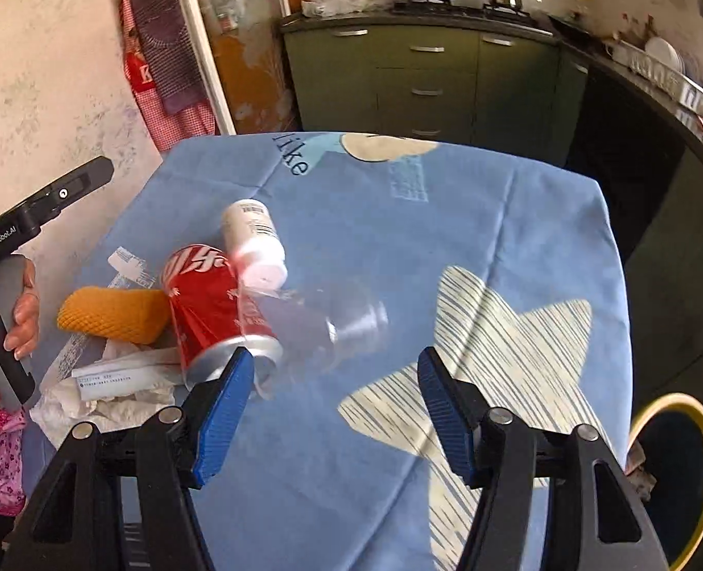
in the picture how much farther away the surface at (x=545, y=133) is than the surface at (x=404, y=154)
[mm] 897mm.
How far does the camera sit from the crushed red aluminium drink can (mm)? 171mm.
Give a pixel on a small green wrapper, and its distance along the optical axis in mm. I can't see the small green wrapper here.
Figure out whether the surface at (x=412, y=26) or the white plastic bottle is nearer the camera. The white plastic bottle.
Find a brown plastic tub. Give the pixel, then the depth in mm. There isn't a brown plastic tub in this view.
